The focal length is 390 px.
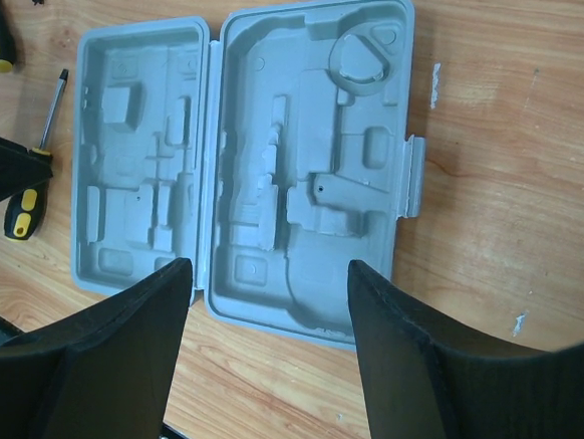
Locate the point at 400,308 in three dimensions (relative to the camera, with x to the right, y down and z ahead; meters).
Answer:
(0.027, 0.022, 0.097)

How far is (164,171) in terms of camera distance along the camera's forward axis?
28.5cm

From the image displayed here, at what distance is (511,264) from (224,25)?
225 mm

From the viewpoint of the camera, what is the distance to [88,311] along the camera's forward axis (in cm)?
9.2

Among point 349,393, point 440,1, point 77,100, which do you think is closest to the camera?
point 440,1

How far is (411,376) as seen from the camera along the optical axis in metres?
0.077

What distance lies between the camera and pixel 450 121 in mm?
225

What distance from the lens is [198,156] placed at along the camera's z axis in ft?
0.856

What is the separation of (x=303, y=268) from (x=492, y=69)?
6.28 inches

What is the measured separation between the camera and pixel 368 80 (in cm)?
22.9

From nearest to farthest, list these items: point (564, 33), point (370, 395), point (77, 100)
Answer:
point (370, 395) < point (564, 33) < point (77, 100)

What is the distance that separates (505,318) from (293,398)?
145mm

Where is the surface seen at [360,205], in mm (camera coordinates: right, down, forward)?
(41, -8, 234)

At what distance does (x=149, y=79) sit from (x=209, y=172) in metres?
0.098

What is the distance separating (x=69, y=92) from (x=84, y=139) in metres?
0.066

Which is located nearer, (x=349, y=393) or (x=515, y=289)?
(x=515, y=289)

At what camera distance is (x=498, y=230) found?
21.9cm

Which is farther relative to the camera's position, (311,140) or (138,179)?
(138,179)

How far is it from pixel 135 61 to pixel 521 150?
27.3 cm

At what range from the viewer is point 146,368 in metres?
0.101

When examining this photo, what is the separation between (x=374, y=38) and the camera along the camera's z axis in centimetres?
22.9

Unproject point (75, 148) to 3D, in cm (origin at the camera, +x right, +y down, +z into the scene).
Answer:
(-16.9, -5.6, 30.0)

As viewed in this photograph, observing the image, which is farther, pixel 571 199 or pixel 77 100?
pixel 77 100
